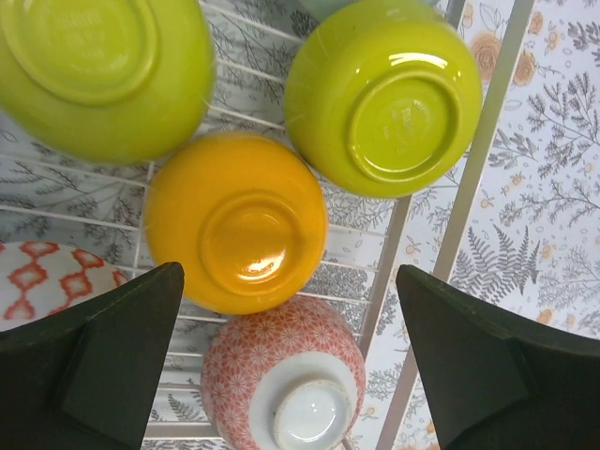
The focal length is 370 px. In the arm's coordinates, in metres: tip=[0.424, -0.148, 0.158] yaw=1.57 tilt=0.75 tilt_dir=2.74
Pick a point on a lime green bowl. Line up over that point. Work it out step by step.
Lime green bowl: pixel (382, 107)
Spot straight below the gripper: (265, 251)
Gap right in the picture: about 0.055 m
Gap up in the picture: about 0.069 m
Picture right, in the arm's axes = (cos(yaw), sin(yaw)) = (cos(1.57), sin(1.57)) = (0.001, 1.000)
Picture up, in the arm's axes = (-sin(yaw), cos(yaw)) = (-1.000, 0.001)
Move = gap right * picture right + gap up * picture up = 0.055 * (0.001, 1.000) + 0.069 * (-1.000, 0.001) = (-0.069, 0.055) m
New position = tip + move = (0.424, -0.148) + (-0.069, 0.055) = (0.355, -0.093) m
Length of the move = sqrt((-0.069)^2 + 0.055^2) = 0.088 m
Lined up to begin with (within 0.02 m)? 0.088 >= 0.02, so no
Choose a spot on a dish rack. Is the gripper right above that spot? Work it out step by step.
Dish rack: pixel (132, 258)
Spot straight below the gripper: (265, 251)
Gap right in the picture: about -0.070 m
Gap up in the picture: about -0.025 m
Picture right, in the arm's axes = (cos(yaw), sin(yaw)) = (cos(1.57), sin(1.57)) = (0.001, 1.000)
Picture up, in the arm's axes = (-sin(yaw), cos(yaw)) = (-1.000, 0.001)
Move = gap right * picture right + gap up * picture up = -0.070 * (0.001, 1.000) + (-0.025) * (-1.000, 0.001) = (0.025, -0.070) m
New position = tip + move = (0.424, -0.148) + (0.025, -0.070) = (0.449, -0.218) m
Length of the move = sqrt(0.025^2 + (-0.070)^2) = 0.074 m
Lined up (within 0.02 m)? 0.074 >= 0.02, so no
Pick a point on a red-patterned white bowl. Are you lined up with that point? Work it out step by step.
Red-patterned white bowl: pixel (282, 383)
Spot straight below the gripper: (265, 251)
Gap right in the picture: about 0.010 m
Gap up in the picture: about -0.081 m
Picture right, in the arm's axes = (cos(yaw), sin(yaw)) = (cos(1.57), sin(1.57)) = (0.001, 1.000)
Picture up, in the arm's axes = (-sin(yaw), cos(yaw)) = (-1.000, 0.001)
Move = gap right * picture right + gap up * picture up = 0.010 * (0.001, 1.000) + (-0.081) * (-1.000, 0.001) = (0.081, 0.010) m
New position = tip + move = (0.424, -0.148) + (0.081, 0.010) = (0.505, -0.138) m
Length of the move = sqrt(0.081^2 + 0.010^2) = 0.082 m
Lined up (within 0.02 m)? 0.082 >= 0.02, so no
